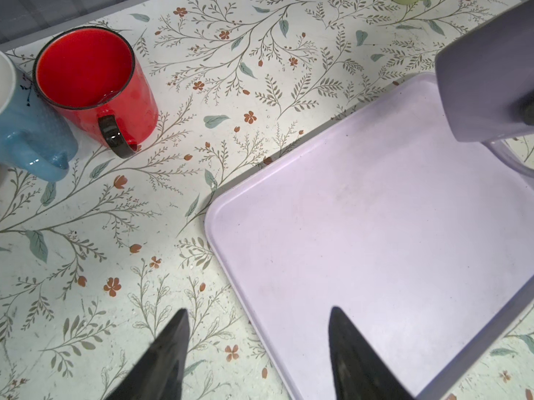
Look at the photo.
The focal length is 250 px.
> Before grasping the tray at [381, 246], should you move the gripper right? (Y/N)
Y
